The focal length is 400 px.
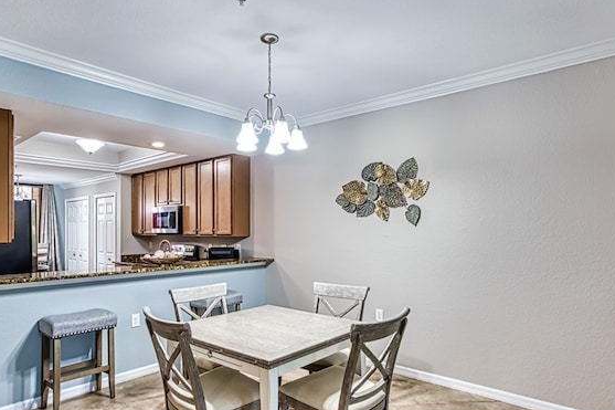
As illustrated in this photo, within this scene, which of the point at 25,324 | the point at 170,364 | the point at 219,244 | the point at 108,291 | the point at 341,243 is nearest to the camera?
the point at 170,364

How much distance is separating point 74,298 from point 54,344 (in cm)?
45

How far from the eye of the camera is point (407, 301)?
3528 millimetres

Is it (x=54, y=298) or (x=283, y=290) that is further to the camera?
(x=283, y=290)

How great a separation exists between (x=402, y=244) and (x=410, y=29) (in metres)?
1.82

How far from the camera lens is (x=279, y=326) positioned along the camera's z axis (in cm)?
242

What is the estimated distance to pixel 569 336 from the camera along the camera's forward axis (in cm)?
277

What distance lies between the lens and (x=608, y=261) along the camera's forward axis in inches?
105

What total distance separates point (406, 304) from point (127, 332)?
245 centimetres

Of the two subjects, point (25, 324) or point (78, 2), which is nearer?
point (78, 2)

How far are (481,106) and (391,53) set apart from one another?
947 mm

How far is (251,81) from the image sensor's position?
321 centimetres

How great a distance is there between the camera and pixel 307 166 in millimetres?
4274

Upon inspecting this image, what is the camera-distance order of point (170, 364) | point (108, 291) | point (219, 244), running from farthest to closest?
point (219, 244) > point (108, 291) > point (170, 364)

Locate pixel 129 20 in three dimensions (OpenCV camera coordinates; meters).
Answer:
(-1.01, -1.04, 2.24)

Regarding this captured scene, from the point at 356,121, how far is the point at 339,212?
2.98ft

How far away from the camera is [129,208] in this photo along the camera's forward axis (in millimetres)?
6540

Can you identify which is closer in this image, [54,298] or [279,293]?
[54,298]

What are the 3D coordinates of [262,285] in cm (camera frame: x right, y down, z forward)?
(-53, 94, 458)

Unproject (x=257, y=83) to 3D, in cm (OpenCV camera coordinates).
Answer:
(-41, -99, 326)

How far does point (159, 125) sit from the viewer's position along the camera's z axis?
3427 mm

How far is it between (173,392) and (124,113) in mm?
2190

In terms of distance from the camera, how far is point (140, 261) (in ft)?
18.4
